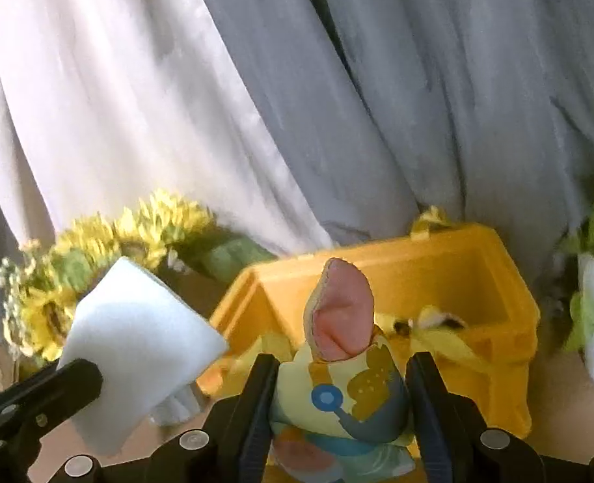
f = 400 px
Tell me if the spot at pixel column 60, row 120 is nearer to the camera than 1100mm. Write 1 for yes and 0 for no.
1
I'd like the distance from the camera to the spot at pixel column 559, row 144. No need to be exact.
The spot at pixel column 559, row 144 sits about 358mm away.
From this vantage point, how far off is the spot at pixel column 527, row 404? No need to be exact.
308mm from the camera.
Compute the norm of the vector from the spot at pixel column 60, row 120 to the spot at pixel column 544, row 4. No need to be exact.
Looks like 615mm.
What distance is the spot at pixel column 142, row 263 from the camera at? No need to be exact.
369mm or so.
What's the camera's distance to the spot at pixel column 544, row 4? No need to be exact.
It's about 312mm away.
